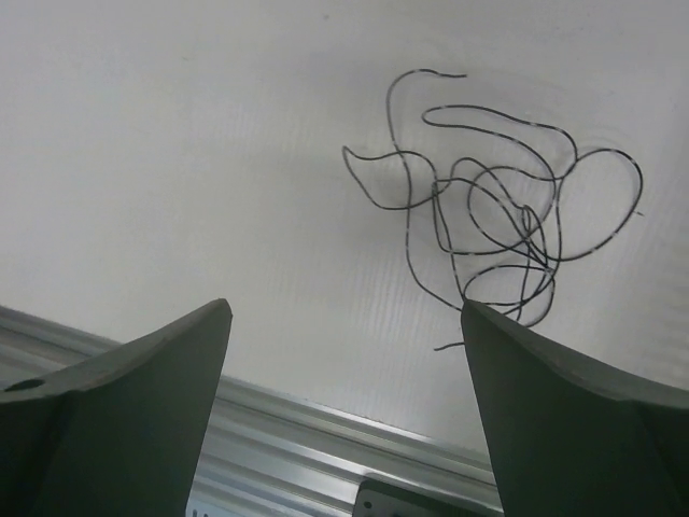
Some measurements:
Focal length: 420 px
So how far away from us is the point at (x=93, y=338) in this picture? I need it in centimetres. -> Estimated at 35.2 centimetres.
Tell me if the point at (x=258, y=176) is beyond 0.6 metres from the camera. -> no
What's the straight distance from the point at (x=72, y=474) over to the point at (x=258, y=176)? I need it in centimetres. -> It's about 23.5 centimetres.
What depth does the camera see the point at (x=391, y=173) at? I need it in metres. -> Its depth is about 0.262 metres.
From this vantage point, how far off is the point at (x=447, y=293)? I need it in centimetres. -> The point at (x=447, y=293) sits about 27.1 centimetres away.
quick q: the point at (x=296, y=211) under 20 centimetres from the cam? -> no
